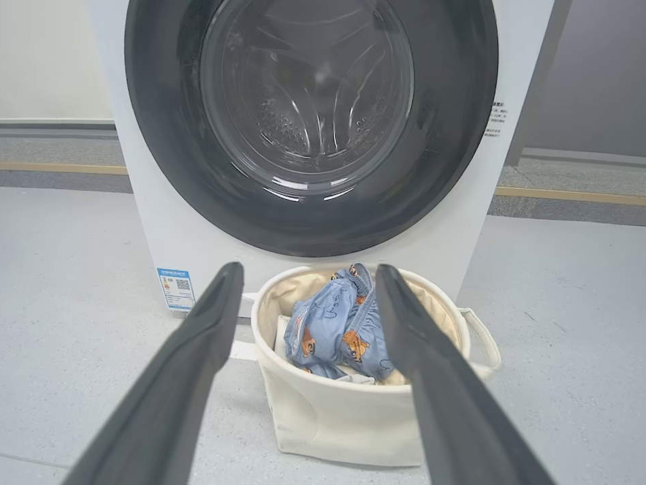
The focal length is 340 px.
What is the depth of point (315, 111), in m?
0.502
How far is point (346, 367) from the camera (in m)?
0.503
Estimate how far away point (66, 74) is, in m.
1.331
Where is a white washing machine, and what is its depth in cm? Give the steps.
Location: (317, 114)
Edge pixels: (124, 155), (505, 155)
Size in the image = 505 − 124 = 381 px
Real size ≈ 59.5 cm
Distance from the camera = focal length × real size / size in the image = 340 × 59.5 / 381 = 53.1 cm
